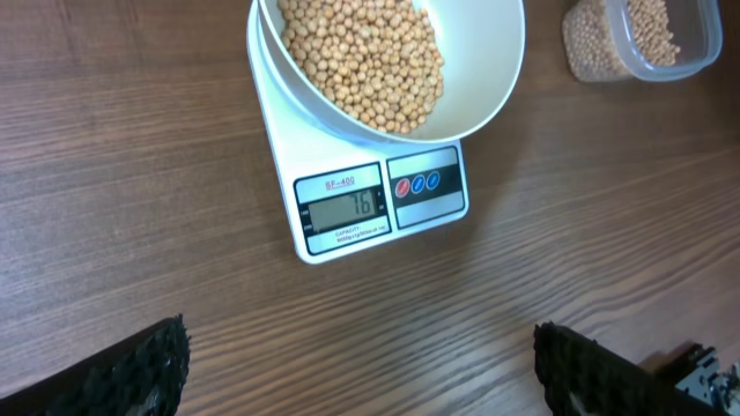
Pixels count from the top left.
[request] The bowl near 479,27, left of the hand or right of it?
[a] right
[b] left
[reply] a
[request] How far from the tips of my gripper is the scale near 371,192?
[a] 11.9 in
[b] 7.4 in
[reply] b
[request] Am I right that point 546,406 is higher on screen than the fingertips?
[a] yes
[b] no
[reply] b
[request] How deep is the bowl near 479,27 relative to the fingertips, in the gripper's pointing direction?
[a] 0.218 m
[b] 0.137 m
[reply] a
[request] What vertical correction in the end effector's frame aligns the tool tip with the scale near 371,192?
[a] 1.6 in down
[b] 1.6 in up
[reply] a
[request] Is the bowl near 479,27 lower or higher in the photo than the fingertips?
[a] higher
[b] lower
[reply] a
